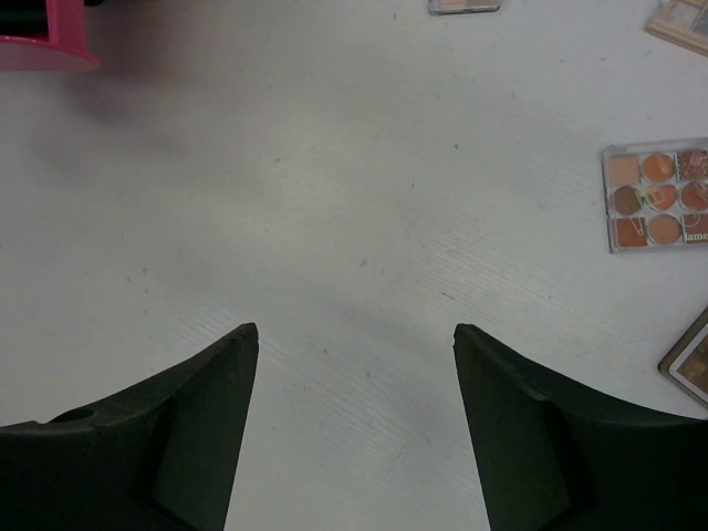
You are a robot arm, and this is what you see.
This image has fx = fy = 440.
1. At what distance from the camera does the orange-swatch palette appear? Tell me briefly.
In this image, the depth of the orange-swatch palette is roughly 28.1 cm.
2. so is the orange-swatch palette left of the tool tip or what
Yes or no?
No.
